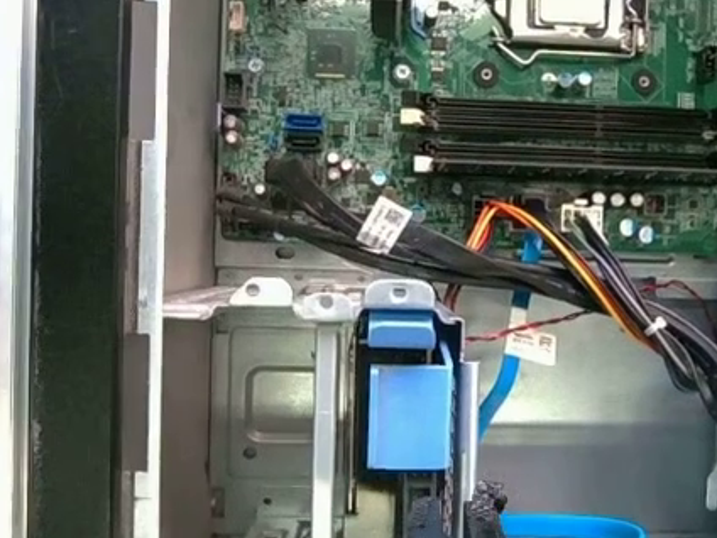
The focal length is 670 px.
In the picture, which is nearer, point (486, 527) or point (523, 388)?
point (486, 527)

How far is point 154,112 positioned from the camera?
0.156 m

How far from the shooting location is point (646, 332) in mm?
247

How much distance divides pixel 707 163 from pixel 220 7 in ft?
0.760

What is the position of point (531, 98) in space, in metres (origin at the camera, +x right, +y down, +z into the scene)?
(0.080, -0.078, 0.302)

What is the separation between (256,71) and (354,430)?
190 millimetres

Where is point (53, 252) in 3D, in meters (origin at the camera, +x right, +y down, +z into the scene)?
(-0.066, -0.004, 0.151)

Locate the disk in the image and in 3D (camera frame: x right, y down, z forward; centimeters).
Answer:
(410, 418), at (1.3, 3.7, 16.7)

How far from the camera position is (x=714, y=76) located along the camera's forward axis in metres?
0.295

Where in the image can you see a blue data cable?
(574, 537)

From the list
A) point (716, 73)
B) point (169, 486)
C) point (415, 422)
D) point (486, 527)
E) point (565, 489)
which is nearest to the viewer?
point (486, 527)

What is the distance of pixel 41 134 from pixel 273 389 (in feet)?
0.638

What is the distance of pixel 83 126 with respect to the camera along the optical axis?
150mm

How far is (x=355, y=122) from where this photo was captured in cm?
30.4

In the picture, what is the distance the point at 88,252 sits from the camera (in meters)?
0.151

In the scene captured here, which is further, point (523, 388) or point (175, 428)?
point (523, 388)

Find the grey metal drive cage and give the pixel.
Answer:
[269,428]

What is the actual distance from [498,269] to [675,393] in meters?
0.146

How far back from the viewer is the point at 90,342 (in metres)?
0.151

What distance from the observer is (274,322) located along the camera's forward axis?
321mm
